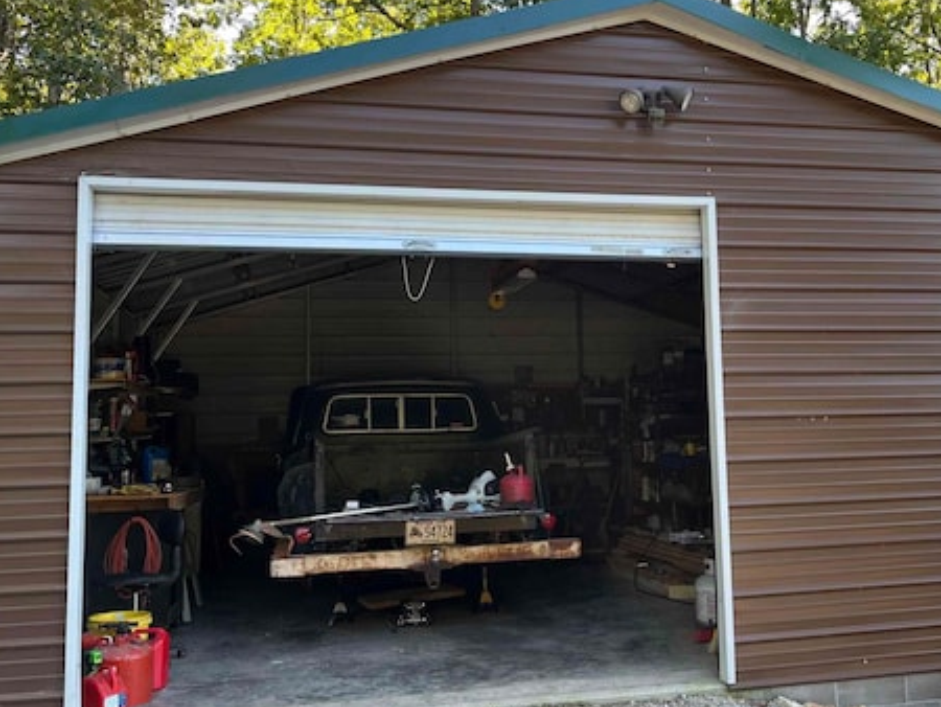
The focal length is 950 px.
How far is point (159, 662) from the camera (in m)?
5.01
